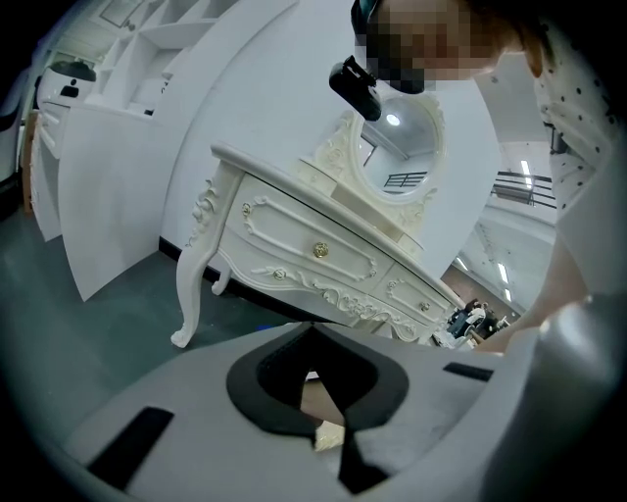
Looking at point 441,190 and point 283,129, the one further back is point 441,190.
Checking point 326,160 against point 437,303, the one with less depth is point 437,303.
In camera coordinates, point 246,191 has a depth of twenty-five centimetres.
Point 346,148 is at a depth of fifty-six centimetres.
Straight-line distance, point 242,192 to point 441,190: ninety-seven centimetres.
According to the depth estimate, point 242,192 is twenty-five centimetres from the camera.
